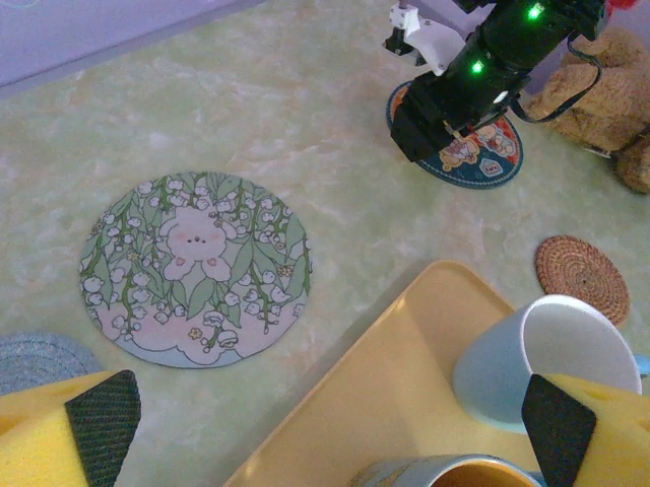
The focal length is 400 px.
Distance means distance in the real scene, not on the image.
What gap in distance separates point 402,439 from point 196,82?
39.7 centimetres

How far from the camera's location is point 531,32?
0.286 meters

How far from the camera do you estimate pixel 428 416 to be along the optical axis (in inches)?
12.05

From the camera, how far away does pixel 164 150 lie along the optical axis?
1.225 ft

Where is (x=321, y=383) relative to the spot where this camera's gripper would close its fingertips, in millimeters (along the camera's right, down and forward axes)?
(-4, 72, 193)

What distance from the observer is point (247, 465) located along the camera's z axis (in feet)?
0.845

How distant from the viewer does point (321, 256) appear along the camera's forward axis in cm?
35.8

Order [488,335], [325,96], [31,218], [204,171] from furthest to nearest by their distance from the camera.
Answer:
[325,96] > [204,171] > [31,218] > [488,335]

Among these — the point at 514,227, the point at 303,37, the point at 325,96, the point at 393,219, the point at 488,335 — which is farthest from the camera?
the point at 303,37

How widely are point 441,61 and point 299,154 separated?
16.0 cm

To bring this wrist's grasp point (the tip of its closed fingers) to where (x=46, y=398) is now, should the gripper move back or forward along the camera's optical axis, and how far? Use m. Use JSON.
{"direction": "back", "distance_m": 0.020}

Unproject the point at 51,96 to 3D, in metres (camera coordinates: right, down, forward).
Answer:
(-0.259, -0.138, 0.373)

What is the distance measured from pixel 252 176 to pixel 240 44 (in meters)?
0.201

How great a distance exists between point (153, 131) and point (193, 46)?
0.461 ft

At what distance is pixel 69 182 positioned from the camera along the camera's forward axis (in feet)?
1.096

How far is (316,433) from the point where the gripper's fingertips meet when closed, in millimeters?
213

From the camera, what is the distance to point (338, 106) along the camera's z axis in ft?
1.518

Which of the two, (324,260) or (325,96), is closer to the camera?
(324,260)

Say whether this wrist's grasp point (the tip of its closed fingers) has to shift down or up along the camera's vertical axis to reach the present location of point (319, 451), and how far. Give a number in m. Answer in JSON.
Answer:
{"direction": "down", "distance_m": 0.115}

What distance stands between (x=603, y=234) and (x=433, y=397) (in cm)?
31.3

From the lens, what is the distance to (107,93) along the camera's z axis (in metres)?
0.391

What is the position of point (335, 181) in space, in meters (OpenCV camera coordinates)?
(0.011, -0.063, 0.405)

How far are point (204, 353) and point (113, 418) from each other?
21.2cm

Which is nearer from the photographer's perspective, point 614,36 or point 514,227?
point 514,227

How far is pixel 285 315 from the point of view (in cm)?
32.1

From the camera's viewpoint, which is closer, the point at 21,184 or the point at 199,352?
the point at 199,352

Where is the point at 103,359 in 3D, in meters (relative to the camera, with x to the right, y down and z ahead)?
(-0.154, 0.081, 0.274)
